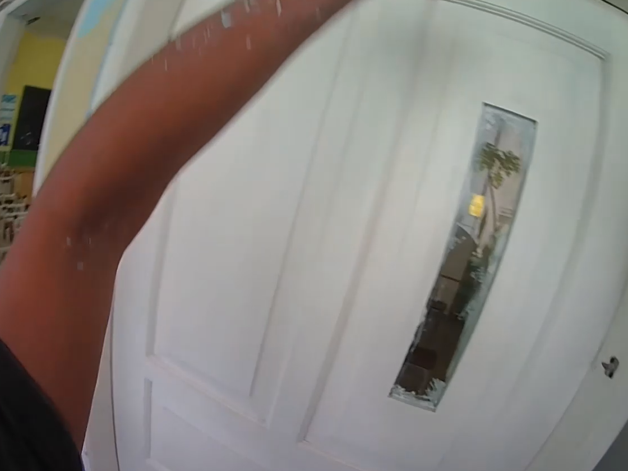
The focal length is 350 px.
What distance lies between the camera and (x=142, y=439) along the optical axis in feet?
2.11

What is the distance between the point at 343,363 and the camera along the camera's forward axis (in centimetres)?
45.5

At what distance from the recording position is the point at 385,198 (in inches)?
16.67

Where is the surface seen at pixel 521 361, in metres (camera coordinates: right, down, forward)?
(0.276, 0.161, 0.373)

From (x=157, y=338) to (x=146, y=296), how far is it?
8.4 centimetres

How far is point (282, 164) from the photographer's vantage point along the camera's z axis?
467 millimetres

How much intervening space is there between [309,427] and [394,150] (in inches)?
16.76

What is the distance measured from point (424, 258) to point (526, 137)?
206 mm

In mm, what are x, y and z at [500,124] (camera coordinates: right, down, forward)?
(233, -143, 371)

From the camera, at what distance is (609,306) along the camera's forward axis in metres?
0.32

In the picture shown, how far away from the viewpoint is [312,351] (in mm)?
468

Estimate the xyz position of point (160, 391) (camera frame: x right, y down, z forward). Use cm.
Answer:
(-31.2, 31.3, 59.6)

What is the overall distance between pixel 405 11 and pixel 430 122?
0.572 feet

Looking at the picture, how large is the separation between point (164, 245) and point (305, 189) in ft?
0.91

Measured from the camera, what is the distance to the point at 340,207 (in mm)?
443

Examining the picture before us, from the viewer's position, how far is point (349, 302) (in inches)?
17.60

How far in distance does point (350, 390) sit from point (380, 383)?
0.05 metres

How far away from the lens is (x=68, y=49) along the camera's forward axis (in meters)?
0.50
